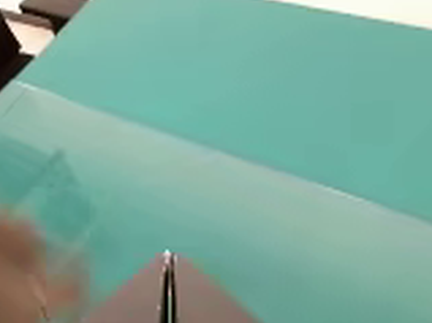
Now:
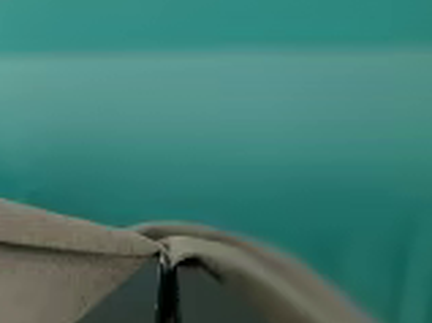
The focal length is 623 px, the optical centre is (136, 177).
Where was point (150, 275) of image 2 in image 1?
on the gripper
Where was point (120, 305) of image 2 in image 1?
on the gripper
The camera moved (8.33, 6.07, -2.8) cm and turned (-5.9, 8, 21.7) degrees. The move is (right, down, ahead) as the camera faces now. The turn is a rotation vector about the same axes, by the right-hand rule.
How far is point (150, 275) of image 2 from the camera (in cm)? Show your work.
In image 1: it moves with the camera, so can't triangulate
Estimated depth ≈ 14.8 cm
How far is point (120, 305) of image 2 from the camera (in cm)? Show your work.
In image 1: it moves with the camera, so can't triangulate
Estimated depth ≈ 13.1 cm
